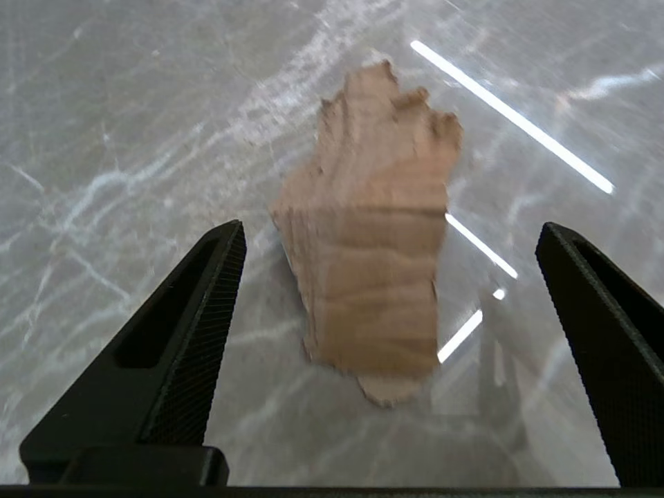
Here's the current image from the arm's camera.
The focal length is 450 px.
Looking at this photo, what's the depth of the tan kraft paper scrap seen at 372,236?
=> 13.6cm.
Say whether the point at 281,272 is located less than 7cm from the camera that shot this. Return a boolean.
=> False
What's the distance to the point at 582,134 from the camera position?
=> 16.2cm.
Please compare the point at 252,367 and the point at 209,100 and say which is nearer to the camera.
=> The point at 252,367.
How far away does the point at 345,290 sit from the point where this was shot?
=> 13.9cm.
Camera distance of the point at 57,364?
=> 15.3cm.
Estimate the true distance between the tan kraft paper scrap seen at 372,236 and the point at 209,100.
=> 9.7cm.
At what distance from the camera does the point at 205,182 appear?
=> 17.2cm.
